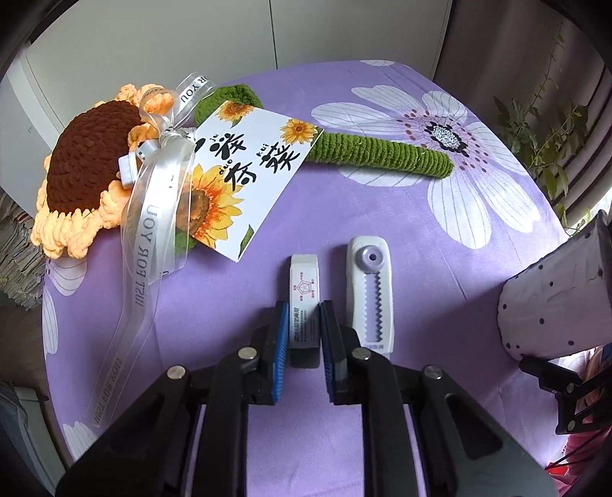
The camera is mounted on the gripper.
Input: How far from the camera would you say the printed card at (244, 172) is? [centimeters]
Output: Roughly 14.0 centimeters
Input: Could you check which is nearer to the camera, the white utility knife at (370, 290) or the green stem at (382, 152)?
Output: The white utility knife
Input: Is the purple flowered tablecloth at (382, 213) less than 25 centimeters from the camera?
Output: Yes
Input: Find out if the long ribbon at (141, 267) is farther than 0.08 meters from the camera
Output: Yes
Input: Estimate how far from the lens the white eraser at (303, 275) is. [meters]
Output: Roughly 0.129 meters
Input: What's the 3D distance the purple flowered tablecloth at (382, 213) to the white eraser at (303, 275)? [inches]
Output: Roughly 2.9 inches
